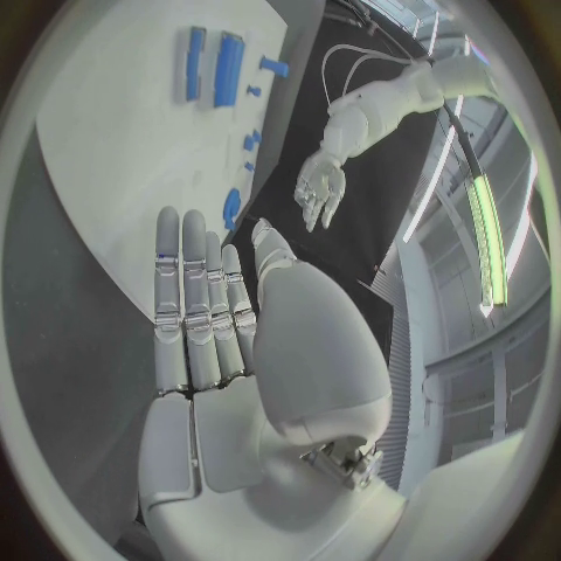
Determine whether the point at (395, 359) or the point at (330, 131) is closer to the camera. the point at (330, 131)
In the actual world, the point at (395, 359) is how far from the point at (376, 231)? 92.3 cm
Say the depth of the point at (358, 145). 26.5 cm
